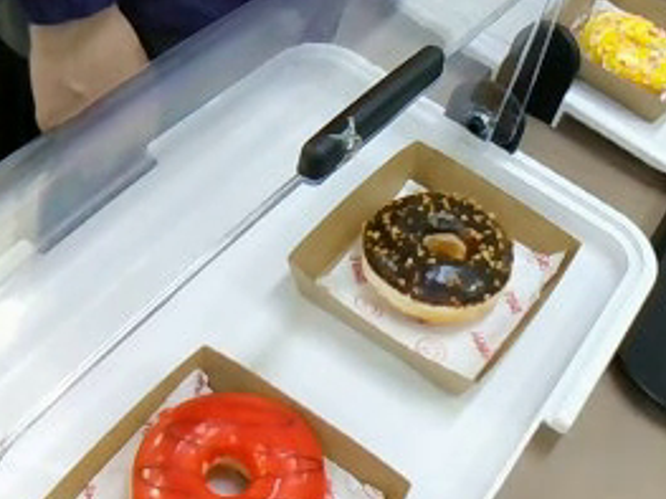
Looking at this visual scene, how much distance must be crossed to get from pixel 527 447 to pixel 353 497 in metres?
0.112

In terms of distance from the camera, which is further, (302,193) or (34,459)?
(302,193)

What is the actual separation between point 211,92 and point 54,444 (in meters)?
0.192

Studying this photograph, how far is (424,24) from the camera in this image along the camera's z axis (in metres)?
0.461

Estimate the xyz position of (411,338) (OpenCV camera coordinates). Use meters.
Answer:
(0.045, 0.051, 0.523)

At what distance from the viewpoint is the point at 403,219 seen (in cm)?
56.1

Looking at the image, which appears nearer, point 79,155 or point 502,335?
point 79,155

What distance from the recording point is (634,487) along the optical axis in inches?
19.45

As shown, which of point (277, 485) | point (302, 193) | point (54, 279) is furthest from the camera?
point (302, 193)

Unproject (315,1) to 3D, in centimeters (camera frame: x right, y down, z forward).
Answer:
(-1.1, -12.9, 46.9)

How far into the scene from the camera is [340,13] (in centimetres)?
45.9

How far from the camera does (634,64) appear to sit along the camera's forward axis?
0.710 metres

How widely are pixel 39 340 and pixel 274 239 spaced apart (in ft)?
0.849

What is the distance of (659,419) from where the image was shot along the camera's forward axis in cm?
52.7

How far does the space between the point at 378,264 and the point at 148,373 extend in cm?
14.8

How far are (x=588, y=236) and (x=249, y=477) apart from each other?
29.5cm

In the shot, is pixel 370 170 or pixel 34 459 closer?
pixel 34 459

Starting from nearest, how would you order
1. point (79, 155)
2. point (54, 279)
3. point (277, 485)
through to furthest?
point (54, 279)
point (79, 155)
point (277, 485)

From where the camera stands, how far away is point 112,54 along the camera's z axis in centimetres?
61.9

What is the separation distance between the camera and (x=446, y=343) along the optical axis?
52.6 cm

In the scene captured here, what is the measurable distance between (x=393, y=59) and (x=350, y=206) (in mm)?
130

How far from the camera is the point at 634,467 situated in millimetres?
504

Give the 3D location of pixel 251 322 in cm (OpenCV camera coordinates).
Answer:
(-4.6, 4.1, 51.8)
